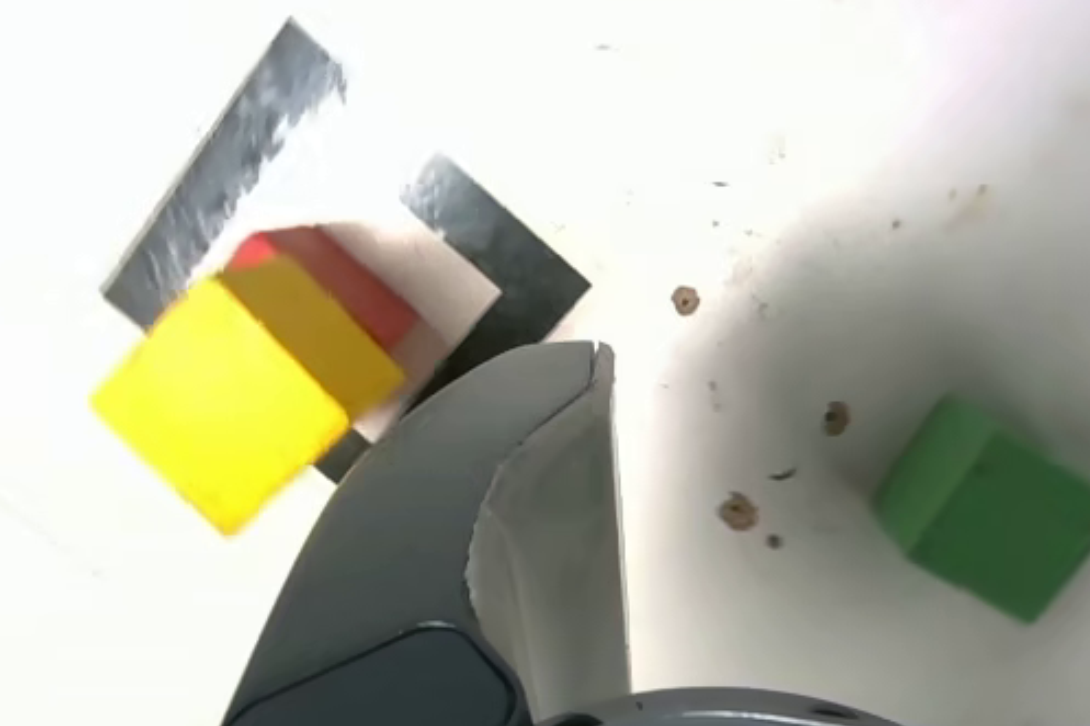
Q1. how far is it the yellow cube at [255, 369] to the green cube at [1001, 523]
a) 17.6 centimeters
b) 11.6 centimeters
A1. a

